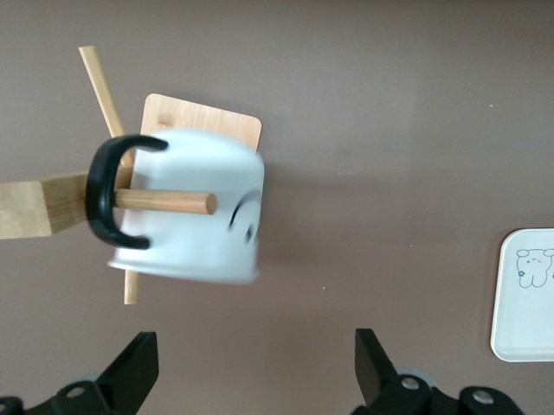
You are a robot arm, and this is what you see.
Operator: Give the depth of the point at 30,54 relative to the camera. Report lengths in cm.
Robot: 44.0 cm
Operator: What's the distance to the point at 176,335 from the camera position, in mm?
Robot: 523 mm
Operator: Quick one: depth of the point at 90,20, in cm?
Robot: 43.3 cm
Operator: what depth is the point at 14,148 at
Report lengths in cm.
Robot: 46.4 cm
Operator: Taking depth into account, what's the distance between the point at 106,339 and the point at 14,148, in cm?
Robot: 31.2 cm
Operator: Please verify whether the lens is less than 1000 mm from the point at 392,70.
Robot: Yes
